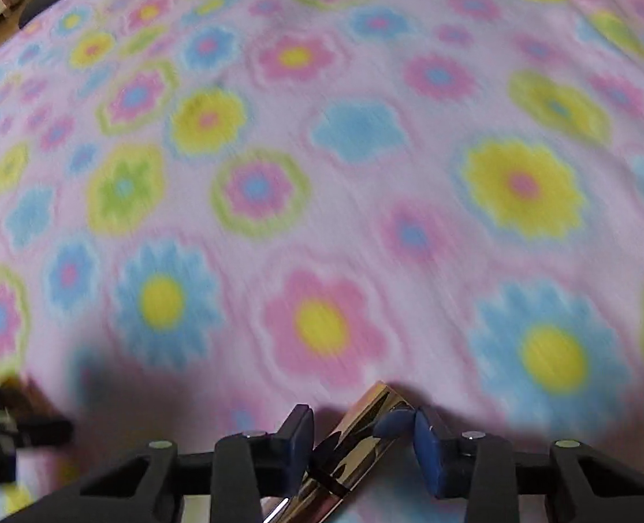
Need depth of the point at (571, 298) from the camera. Use millimeters. Digits only.
160
How far does the point at (219, 415) lie from the point of view of this shot (millimeters)? Digits only.
178
Give the pixel coordinates of a shiny gold tube.
(350, 451)
